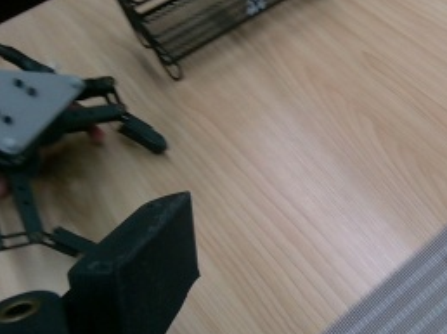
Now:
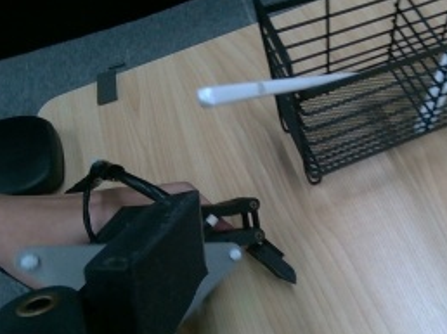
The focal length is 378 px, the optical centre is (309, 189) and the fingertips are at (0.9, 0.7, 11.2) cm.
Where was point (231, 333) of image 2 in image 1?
[112, 191]
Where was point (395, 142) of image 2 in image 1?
[233, 25]
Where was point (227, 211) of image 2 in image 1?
[87, 93]
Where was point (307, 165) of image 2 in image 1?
[161, 59]
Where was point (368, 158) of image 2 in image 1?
[213, 42]
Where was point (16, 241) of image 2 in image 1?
out of view
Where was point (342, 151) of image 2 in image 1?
[186, 39]
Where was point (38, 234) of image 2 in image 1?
out of view
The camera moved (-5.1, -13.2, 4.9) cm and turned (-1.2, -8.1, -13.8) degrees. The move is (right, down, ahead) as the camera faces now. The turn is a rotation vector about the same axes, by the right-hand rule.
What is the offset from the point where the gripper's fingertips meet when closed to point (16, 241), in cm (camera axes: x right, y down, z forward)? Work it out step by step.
Same point in image 1: out of view, so can't triangulate
Depth ≈ 22.5 cm
Right of the camera ≈ -17.6 cm
Down from the camera ≈ 3.1 cm
Offset = (right, down, depth) - fingertips = (-17.6, 3.1, 22.5) - (0.9, 0.7, 11.2) = (-18.5, 2.4, 11.3) cm
Between the fingers? no
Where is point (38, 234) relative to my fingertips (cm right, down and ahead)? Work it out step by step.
Same point in image 1: out of view, so can't triangulate
Depth ≈ 22.2 cm
Right of the camera ≈ -16.1 cm
Down from the camera ≈ 2.7 cm
Offset = (right, down, depth) - fingertips = (-16.1, 2.7, 22.2) - (0.9, 0.7, 11.2) = (-17.0, 2.0, 11.0) cm
Between the fingers? no
